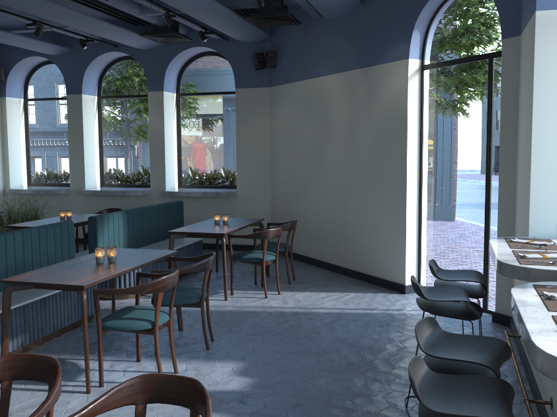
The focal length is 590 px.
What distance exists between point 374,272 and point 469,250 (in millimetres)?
1421

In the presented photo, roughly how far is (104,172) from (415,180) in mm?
6456

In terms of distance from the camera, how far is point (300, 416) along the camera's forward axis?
3.69 m

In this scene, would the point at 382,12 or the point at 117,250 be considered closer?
the point at 117,250

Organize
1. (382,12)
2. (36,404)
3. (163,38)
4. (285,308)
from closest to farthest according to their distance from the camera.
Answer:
(36,404) < (285,308) < (382,12) < (163,38)

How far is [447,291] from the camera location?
379 centimetres

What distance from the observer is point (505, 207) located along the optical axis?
5473mm

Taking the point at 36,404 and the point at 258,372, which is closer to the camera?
the point at 36,404

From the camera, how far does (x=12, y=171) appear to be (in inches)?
436

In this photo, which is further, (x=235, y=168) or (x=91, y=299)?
(x=235, y=168)

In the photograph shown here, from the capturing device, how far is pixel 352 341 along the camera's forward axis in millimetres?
5110

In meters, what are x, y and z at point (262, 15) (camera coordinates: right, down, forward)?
(-0.21, -2.48, 7.52)

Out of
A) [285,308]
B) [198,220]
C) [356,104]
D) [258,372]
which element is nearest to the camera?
[258,372]

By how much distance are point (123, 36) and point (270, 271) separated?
13.8ft

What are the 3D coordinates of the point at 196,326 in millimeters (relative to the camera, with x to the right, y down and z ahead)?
(-786, 1124, 5620)

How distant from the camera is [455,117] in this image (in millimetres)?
6238

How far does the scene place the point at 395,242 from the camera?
6.89m

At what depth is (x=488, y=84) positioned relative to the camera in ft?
19.0

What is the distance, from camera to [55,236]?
5.85 m

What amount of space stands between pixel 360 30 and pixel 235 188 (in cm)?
395

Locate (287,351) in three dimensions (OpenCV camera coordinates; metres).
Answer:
(0.07, 1.19, 4.90)

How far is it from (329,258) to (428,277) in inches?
68.4

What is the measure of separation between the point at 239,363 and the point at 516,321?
2.62 metres
